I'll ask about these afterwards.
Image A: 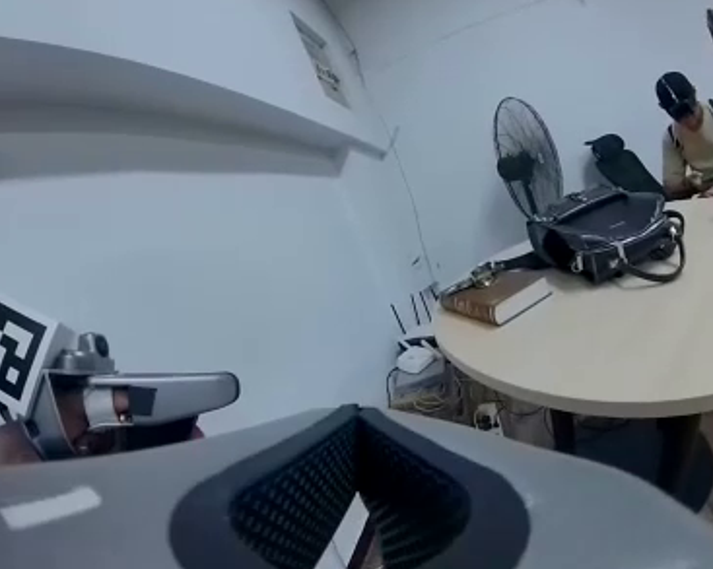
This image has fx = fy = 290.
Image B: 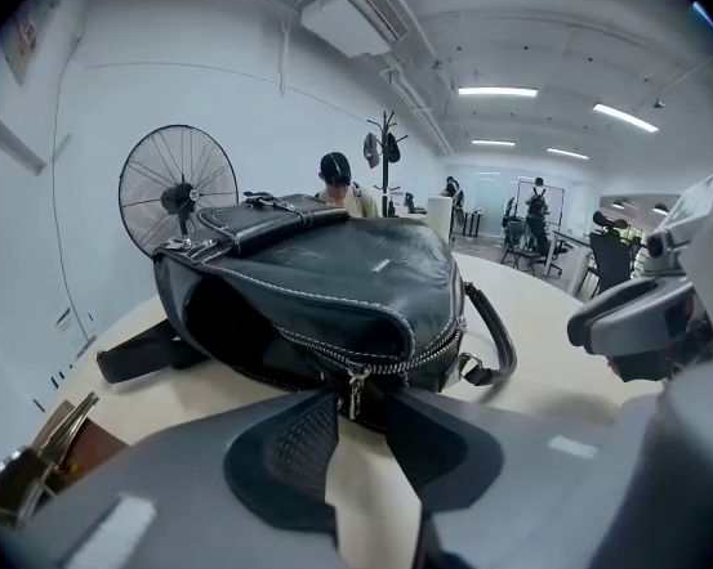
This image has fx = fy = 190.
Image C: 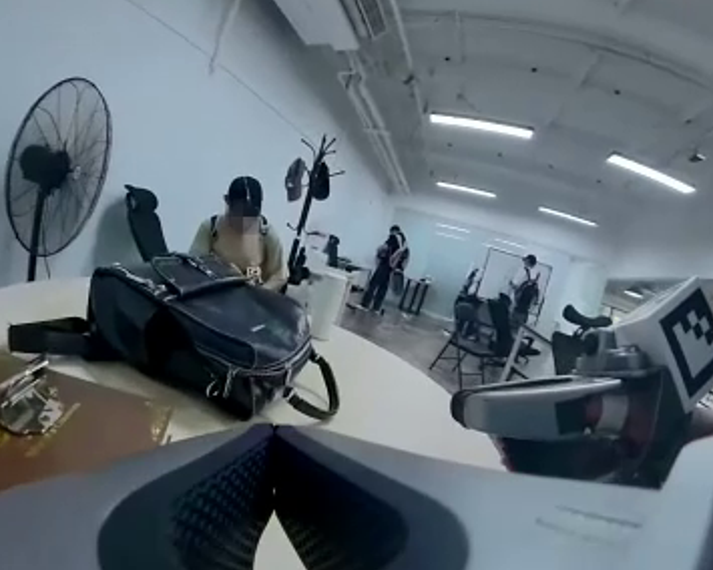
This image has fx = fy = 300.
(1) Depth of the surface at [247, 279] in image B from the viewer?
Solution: 0.11 m
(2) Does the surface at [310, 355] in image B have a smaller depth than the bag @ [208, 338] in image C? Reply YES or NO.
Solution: YES
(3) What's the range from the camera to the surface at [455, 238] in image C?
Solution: 5.44 m
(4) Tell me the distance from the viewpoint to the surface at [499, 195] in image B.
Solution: 3.74 m
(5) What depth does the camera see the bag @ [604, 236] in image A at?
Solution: 0.46 m
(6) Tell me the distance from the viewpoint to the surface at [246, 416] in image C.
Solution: 0.33 m
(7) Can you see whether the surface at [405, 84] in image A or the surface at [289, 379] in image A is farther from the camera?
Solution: The surface at [405, 84] in image A
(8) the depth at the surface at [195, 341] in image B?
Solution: 0.12 m
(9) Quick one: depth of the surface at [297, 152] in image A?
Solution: 1.18 m
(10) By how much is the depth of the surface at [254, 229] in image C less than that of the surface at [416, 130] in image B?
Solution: 1.96 m
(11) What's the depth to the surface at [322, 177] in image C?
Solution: 2.05 m
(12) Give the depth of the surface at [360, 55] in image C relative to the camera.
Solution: 2.74 m
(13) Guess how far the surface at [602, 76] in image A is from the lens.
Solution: 1.32 m
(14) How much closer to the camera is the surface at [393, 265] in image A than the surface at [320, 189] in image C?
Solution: 0.36 m
